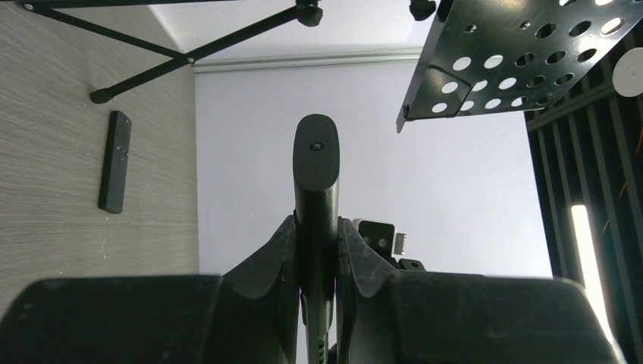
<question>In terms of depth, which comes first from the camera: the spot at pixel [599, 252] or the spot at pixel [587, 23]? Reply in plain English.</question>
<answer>It looks like the spot at pixel [587, 23] is nearer.</answer>
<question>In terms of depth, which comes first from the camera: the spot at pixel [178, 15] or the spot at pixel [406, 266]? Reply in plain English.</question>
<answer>It looks like the spot at pixel [406, 266] is nearer.</answer>
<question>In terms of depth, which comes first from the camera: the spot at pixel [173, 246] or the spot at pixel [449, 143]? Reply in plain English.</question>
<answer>It looks like the spot at pixel [173, 246] is nearer.</answer>
